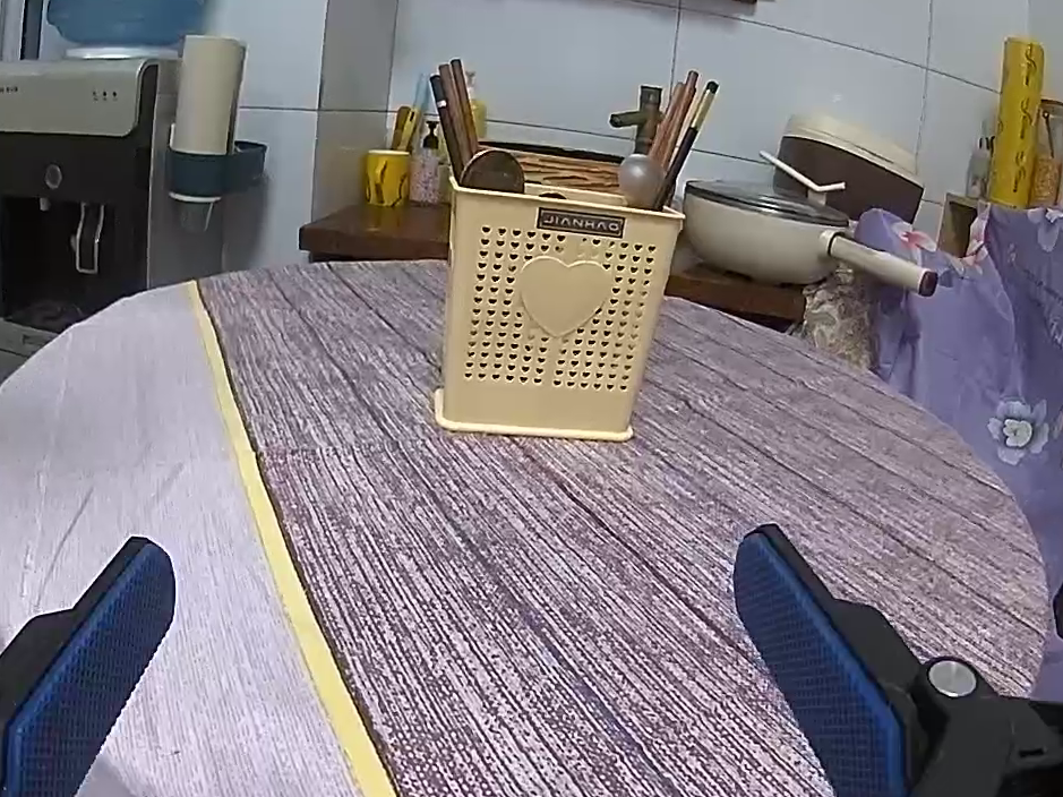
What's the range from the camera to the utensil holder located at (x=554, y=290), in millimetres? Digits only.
412

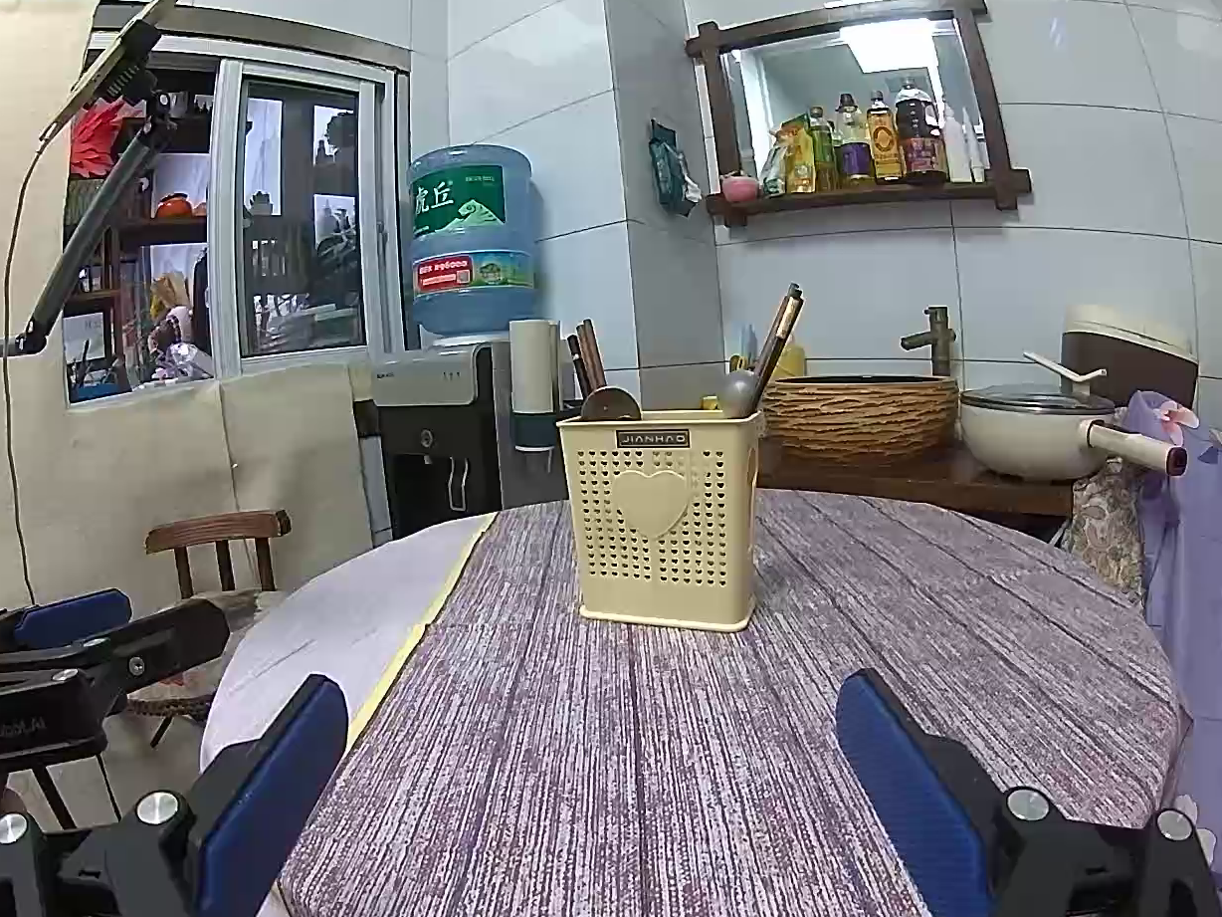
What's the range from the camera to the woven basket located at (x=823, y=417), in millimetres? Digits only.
951

